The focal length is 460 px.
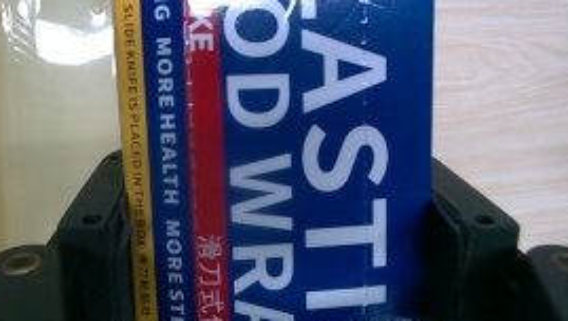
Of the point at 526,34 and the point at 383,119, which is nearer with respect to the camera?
the point at 383,119

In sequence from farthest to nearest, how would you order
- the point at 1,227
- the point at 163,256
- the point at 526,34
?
the point at 526,34 > the point at 1,227 > the point at 163,256

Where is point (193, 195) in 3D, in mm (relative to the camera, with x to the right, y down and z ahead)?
(-15, 6, 74)

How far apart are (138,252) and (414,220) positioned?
48mm

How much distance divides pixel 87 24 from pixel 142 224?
272mm

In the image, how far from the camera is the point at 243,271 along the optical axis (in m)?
0.078

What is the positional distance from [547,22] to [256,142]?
0.442m

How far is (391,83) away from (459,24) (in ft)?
1.181

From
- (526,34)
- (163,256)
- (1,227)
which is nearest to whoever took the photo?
(163,256)

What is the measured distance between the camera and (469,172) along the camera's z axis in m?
0.423

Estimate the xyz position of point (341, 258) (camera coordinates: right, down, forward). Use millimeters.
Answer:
(9, 17, 81)

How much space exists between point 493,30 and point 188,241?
40.7 centimetres

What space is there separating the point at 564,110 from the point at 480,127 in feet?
0.297

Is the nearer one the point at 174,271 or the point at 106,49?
the point at 174,271

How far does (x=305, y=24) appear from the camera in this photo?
7.3cm

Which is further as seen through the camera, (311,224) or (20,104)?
(20,104)

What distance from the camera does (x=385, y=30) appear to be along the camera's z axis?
0.077 meters

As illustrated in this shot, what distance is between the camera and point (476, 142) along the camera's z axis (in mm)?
421

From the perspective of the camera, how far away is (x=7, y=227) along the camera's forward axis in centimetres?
29.2

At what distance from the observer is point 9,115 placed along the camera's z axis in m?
0.286

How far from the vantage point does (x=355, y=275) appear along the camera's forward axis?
82 mm

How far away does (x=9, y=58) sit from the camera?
28.3cm

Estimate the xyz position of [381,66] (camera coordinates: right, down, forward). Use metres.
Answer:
(0.016, -0.015, 0.078)
